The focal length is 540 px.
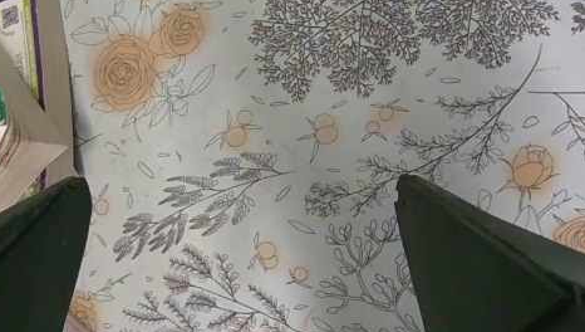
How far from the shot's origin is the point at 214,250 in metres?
0.29

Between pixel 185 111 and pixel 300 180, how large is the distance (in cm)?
7.4

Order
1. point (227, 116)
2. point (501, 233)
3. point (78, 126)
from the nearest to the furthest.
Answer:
1. point (501, 233)
2. point (227, 116)
3. point (78, 126)

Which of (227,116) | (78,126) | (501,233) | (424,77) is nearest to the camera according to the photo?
(501,233)

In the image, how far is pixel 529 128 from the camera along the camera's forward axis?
25.1 centimetres

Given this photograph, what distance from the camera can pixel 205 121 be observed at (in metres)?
0.29

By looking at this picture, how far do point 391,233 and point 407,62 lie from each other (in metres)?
0.08

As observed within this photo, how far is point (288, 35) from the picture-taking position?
0.910ft

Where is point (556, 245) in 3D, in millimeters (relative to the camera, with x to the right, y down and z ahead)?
(45, 14, 99)

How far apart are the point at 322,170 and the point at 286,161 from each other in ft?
0.06

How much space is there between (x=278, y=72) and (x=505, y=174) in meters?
0.12

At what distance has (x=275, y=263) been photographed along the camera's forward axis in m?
0.28

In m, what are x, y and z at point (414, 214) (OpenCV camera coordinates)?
(0.030, 0.012, 0.138)

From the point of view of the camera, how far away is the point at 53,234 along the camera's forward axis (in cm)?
11.8

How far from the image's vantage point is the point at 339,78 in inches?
10.67

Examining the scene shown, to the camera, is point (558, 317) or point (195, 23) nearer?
point (558, 317)

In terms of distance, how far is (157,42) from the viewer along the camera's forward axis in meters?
0.29

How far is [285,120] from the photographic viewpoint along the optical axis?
0.28 meters

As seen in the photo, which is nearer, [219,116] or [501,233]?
[501,233]

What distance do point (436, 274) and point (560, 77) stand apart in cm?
16.4

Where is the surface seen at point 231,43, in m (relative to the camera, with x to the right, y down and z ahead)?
(-0.033, -0.065, 0.285)

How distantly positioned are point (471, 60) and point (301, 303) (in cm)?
14.1

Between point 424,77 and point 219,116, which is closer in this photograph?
point 424,77
